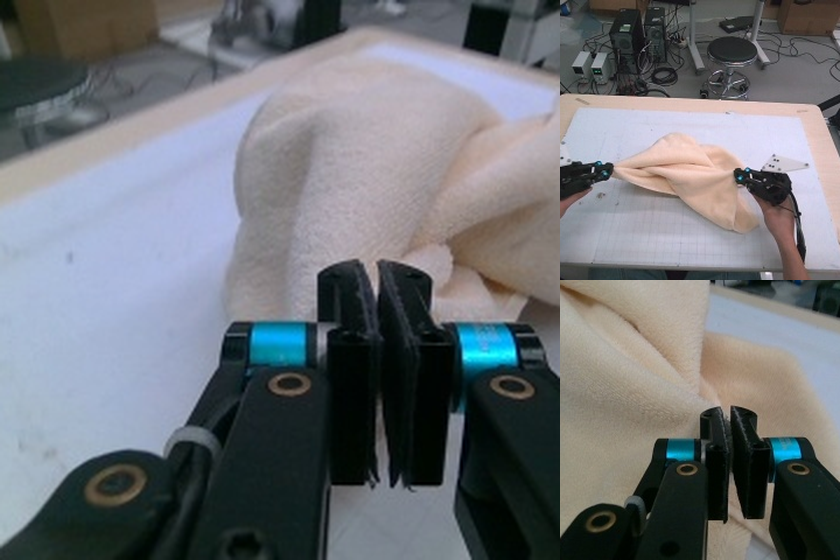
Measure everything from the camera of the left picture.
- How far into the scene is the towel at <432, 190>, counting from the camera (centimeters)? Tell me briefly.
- Measured from the camera, the towel at <432, 190> is 20.2cm away.
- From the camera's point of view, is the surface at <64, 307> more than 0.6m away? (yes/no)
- no
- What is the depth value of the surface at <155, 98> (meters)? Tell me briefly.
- The range from the camera to the surface at <155, 98> is 1.984m.
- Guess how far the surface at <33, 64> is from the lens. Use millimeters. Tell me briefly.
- From where the picture was taken, the surface at <33, 64> is about 1207mm away.
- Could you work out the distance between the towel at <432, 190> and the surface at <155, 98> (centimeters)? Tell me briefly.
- Going straight from the towel at <432, 190> to the surface at <155, 98> covers 197.4cm.
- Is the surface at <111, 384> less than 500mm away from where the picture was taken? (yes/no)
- yes
